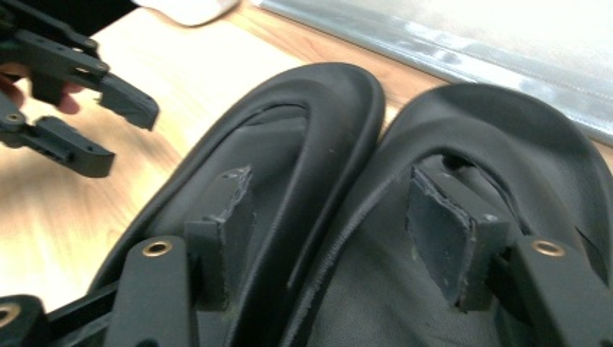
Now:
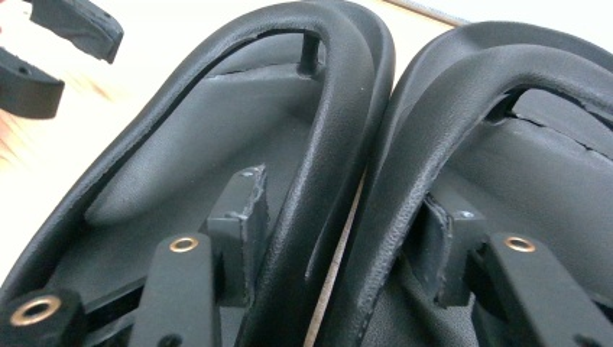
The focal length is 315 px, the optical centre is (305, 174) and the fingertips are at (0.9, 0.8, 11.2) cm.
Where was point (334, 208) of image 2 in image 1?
[316, 230]
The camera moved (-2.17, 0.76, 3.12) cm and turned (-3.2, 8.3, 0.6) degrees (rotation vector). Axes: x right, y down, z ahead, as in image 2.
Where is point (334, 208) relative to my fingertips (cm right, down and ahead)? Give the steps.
In image 1: (316, 230)
Lens distortion: small
Without the rotation = (316, 230) rotated by (3.2, -8.3, -0.6) degrees = (271, 212)
Disparity in x = 271 - 334 = -63 px
Pixels from centre = 271 - 305 = -34 px
Depth = (focal length * move right - pixels from centre * move ahead) / disparity = (315 * (-2.17) - (-34) * 3.12) / (-63) = (-683.55 - (-106.08)) / (-63) = -577.47 / (-63) = 9.2 cm
Right of the camera = (x - centre x) * depth / focal length = (334 - 305) * 9.2 / 315 = 0.8 cm
Down from the camera = (y - centre y) * depth / focal length = (208 - 174) * 9.2 / 315 = 1.0 cm
Offset = (right, down, depth) - fingertips = (0.8, 1.0, 9.2) - (0.9, 0.8, 11.2) = (-0.1, 0.2, -2.0) cm
Between the fingers? yes
